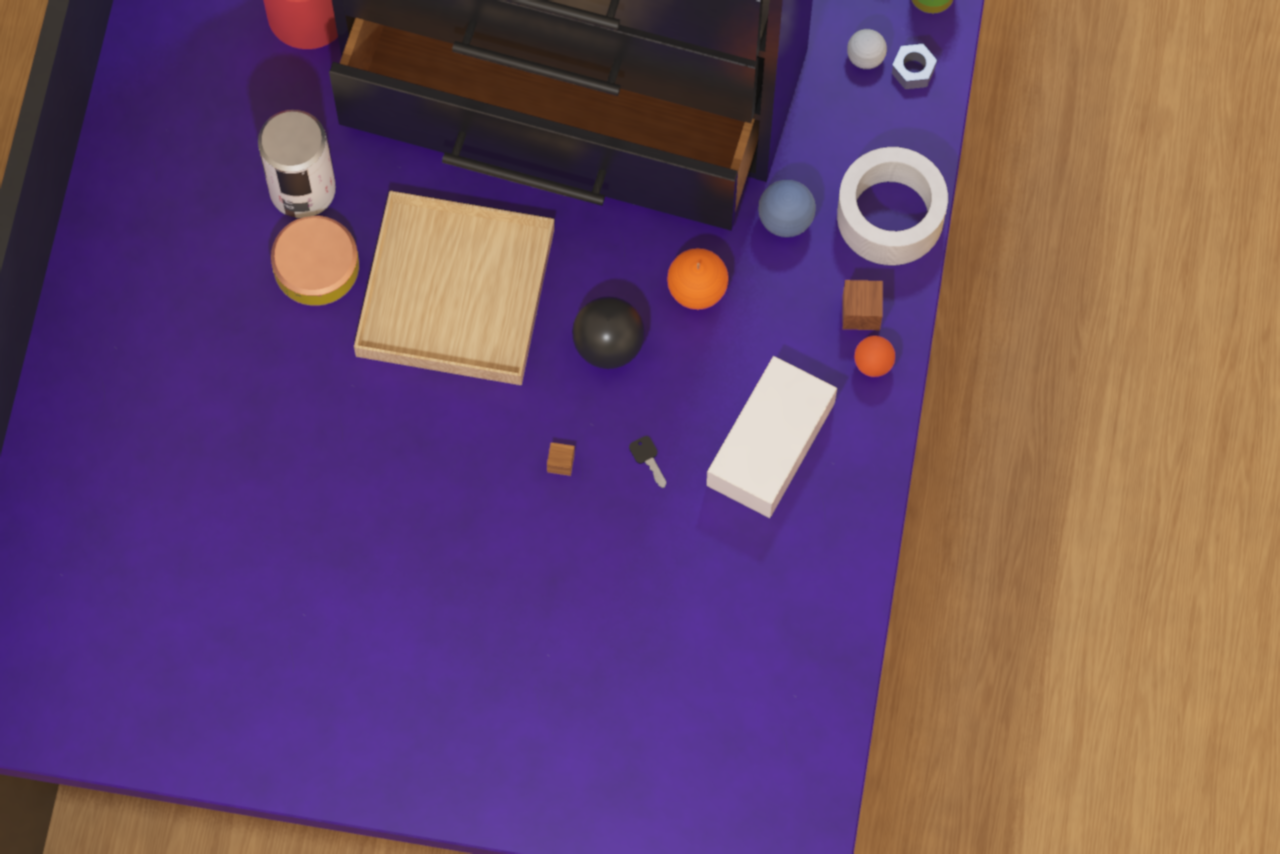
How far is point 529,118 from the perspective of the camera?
3.403 m

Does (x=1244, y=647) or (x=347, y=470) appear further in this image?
(x=1244, y=647)

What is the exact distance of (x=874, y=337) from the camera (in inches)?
135.29

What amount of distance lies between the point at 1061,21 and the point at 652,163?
1048mm

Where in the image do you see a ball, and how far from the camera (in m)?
(866, 49), 3.538 m

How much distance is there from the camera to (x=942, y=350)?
4139 millimetres

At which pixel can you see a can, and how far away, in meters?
(297,163), 3.402 meters

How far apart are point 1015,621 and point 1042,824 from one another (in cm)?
23.9

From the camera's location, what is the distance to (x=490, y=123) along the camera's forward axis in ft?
11.229

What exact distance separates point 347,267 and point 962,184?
102.1 centimetres

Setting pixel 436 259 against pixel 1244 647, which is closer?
pixel 436 259

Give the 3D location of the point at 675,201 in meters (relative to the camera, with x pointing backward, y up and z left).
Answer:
(-3.468, 0.223, -0.035)

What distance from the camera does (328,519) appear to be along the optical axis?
340.6cm

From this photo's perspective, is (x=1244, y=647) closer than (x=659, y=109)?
No

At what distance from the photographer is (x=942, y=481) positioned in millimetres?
4083

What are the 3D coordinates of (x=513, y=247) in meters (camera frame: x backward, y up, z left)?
(-3.501, 0.179, 0.126)

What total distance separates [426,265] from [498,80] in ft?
0.689

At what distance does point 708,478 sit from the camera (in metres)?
3.396

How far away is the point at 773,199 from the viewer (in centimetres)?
346.5
